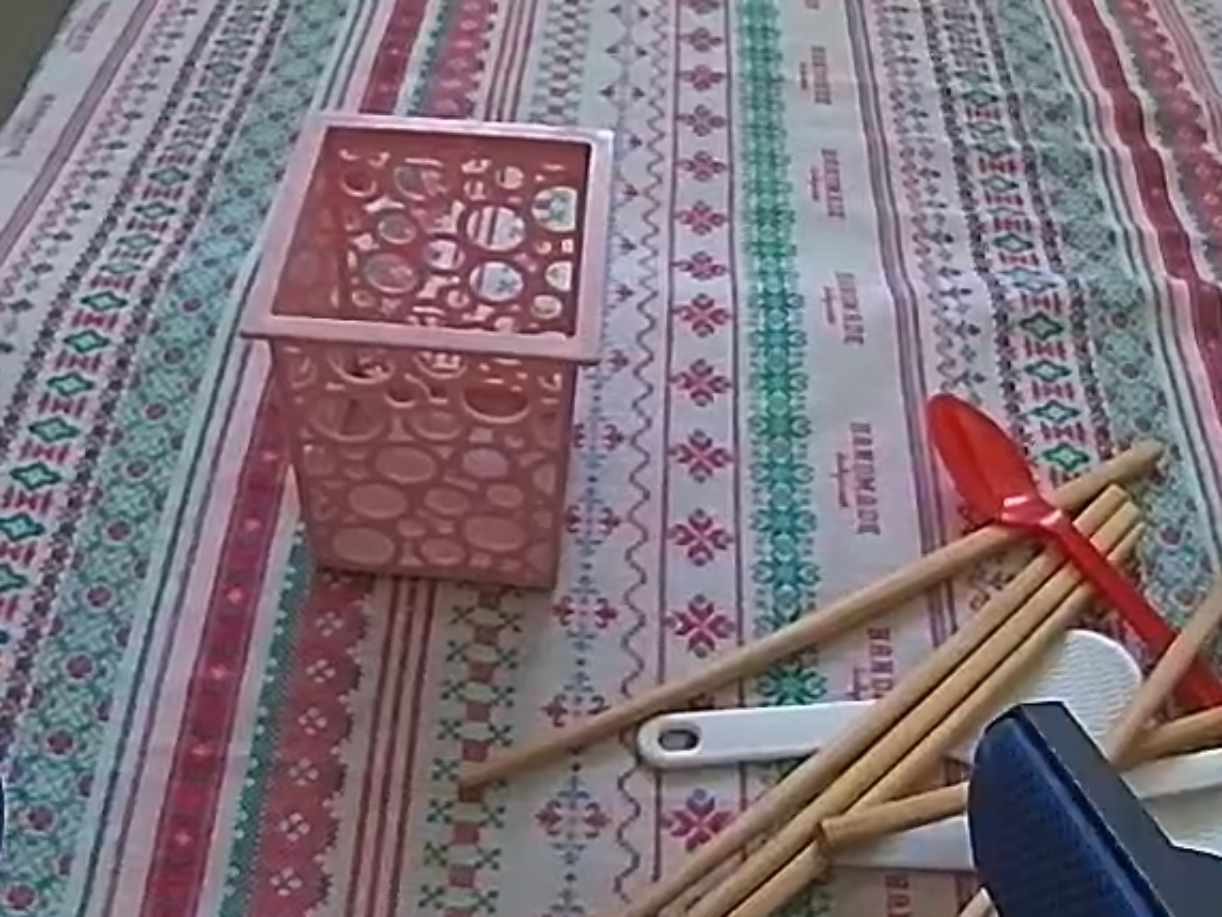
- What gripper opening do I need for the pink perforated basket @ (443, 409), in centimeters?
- 7.2 centimeters
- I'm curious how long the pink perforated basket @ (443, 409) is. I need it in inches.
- 4.7 inches
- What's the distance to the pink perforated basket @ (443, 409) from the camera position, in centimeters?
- 29.6 centimeters
